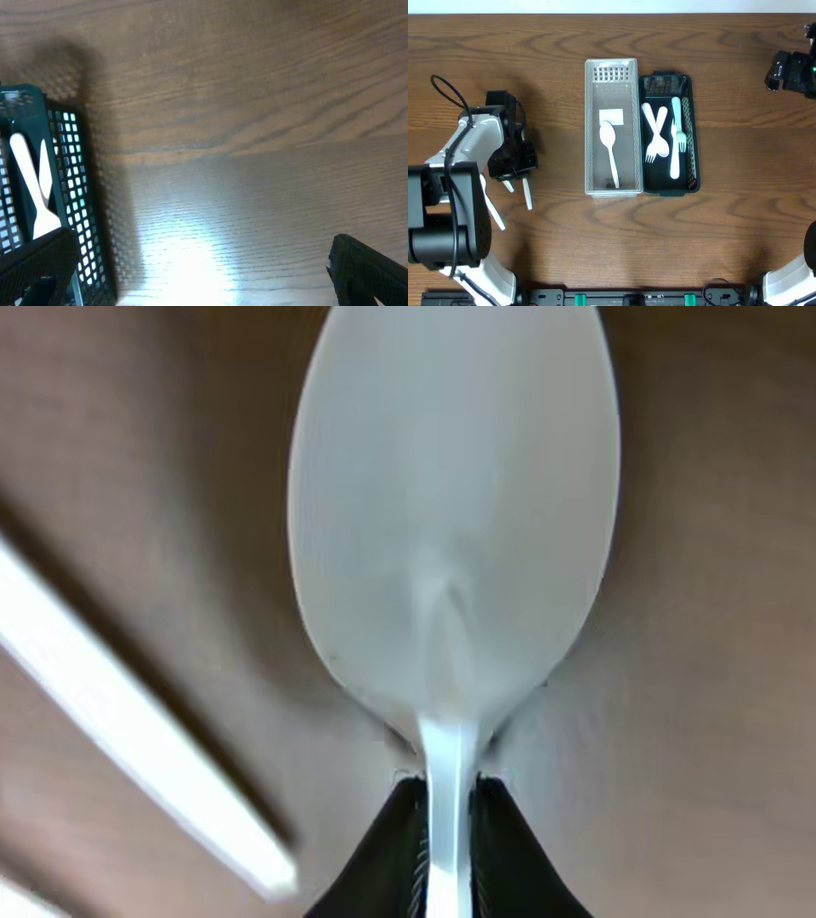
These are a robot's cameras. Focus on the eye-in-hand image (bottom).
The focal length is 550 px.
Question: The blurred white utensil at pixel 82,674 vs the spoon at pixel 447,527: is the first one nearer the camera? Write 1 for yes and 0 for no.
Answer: 0

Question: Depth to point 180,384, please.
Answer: 7.1 cm.

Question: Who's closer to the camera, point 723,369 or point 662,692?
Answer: Point 723,369.

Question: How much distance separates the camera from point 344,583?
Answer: 7.9 cm.

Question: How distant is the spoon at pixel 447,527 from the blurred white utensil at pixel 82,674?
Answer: 6.7 cm.

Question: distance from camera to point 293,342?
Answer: 6.8 cm.

